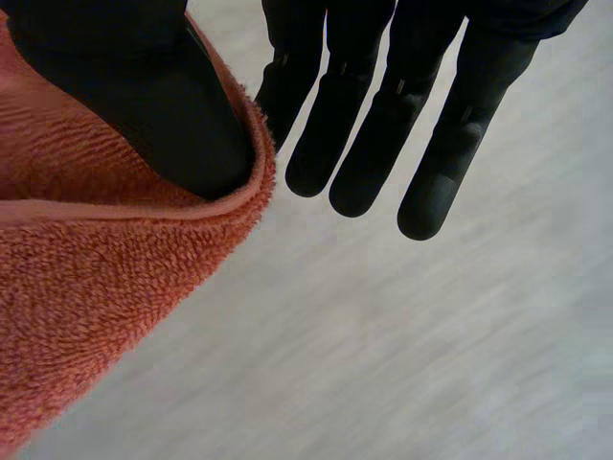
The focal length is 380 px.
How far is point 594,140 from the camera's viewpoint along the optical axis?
0.628 meters

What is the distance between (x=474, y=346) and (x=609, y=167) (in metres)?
0.391

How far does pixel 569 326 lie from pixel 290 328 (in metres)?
0.448

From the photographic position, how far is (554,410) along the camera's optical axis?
0.573 meters

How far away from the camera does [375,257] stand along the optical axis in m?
0.544

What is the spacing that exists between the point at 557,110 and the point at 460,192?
0.765ft

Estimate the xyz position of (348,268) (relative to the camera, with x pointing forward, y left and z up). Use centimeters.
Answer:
(53.4, -6.4, -5.9)

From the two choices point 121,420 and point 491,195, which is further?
point 491,195

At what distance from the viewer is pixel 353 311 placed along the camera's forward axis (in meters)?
0.528

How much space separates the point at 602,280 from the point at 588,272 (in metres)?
0.029

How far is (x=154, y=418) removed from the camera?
0.460m

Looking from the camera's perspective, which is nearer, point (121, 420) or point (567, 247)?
point (121, 420)

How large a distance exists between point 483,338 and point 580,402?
19.6 cm

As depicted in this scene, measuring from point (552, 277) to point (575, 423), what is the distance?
0.735ft

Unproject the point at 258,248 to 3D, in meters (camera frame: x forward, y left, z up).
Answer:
(0.510, 0.061, -0.029)

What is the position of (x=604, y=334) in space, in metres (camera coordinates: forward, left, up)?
(0.604, -0.488, -0.175)

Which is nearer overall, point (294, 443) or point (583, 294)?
point (294, 443)

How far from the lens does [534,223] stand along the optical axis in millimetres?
600

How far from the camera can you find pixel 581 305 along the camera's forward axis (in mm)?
601

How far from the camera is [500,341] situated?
56.8 centimetres

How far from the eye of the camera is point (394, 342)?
0.535m
